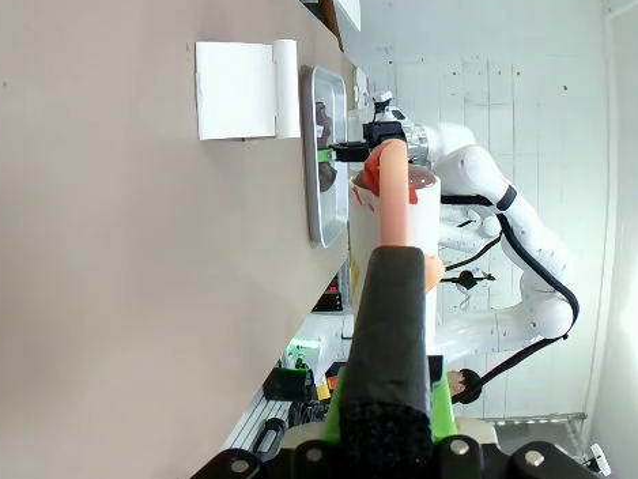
<question>distance camera the surface at (612, 134)
Give it in inches.</question>
<answer>129.3</answer>
<question>The surface at (63, 242) or the surface at (494, 298): which one is farther away from the camera?</question>
<answer>surface at (494, 298)</answer>
<question>What is the distance between the camera and the surface at (25, 384)? Give it in inches.</question>
<answer>9.9</answer>
<question>What's the camera's distance to the surface at (33, 403)? Give it in inches.</question>
<answer>10.1</answer>
<question>What is the depth value of the surface at (206, 109)? Give it in inches.</question>
<answer>19.1</answer>
<question>the depth at the surface at (127, 264)? Give it in inches.</question>
<answer>14.5</answer>
